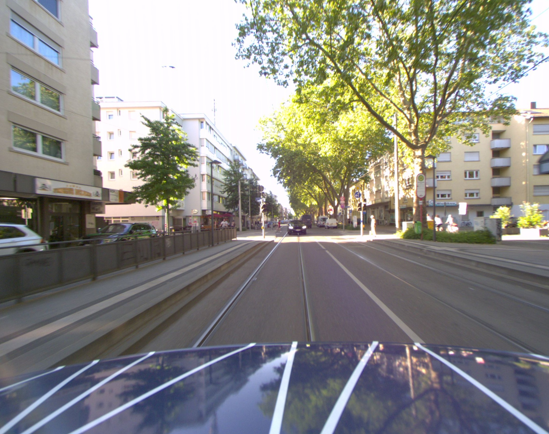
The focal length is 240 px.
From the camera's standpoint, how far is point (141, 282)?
602 centimetres

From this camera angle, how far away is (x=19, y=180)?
1121 centimetres

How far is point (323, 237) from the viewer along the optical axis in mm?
22487

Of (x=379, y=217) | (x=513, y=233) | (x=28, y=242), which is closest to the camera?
(x=28, y=242)

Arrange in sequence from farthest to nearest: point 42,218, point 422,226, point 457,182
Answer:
point 457,182 > point 42,218 > point 422,226

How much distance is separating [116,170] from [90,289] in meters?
33.8

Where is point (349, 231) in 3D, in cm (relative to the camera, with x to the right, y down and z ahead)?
(1032, 202, 3146)

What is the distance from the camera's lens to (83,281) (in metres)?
5.45

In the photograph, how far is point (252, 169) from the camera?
243 feet

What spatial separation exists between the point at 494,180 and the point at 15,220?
49.2 metres

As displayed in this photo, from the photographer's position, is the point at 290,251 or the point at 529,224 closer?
the point at 290,251

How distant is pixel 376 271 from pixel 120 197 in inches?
658

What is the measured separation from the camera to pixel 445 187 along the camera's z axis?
32.3 m

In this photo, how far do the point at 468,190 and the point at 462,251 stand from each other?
31397 mm

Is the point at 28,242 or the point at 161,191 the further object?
the point at 161,191

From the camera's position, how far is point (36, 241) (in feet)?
29.0

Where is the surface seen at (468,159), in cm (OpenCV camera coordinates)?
(2812, -820, 3211)

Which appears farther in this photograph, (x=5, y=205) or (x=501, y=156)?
(x=501, y=156)

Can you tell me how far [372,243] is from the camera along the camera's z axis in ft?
47.6

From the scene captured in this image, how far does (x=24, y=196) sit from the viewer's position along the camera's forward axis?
12.7 m

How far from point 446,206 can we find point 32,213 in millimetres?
37251

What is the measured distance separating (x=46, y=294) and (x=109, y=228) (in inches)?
522

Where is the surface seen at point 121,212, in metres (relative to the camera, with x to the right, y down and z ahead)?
(-20.05, -0.51, 33.76)
